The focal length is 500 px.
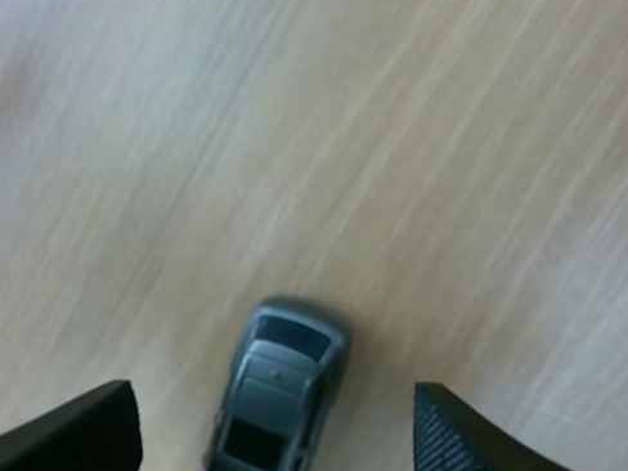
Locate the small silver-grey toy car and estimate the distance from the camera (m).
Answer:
(268, 429), 0.115 m

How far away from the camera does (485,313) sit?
0.404 ft

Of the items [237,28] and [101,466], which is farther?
[237,28]

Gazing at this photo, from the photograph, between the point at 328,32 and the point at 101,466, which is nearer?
the point at 101,466

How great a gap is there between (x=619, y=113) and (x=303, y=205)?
7.7 centimetres

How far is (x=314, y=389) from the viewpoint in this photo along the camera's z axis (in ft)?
0.376

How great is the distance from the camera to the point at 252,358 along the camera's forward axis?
0.116 m

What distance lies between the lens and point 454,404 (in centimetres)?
9.8

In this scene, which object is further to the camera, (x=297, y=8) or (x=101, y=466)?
(x=297, y=8)

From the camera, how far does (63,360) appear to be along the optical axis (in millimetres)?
143

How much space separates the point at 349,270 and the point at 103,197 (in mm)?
68

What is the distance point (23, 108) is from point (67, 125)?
0.51 inches

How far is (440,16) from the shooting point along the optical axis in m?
0.115

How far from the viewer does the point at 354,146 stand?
0.123 metres

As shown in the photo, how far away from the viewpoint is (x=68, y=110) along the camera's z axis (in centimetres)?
13.4

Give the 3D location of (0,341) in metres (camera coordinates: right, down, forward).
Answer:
(-0.091, 0.031, 0.145)

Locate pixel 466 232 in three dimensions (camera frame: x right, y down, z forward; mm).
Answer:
(37, -1, 121)

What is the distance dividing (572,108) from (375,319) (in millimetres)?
69
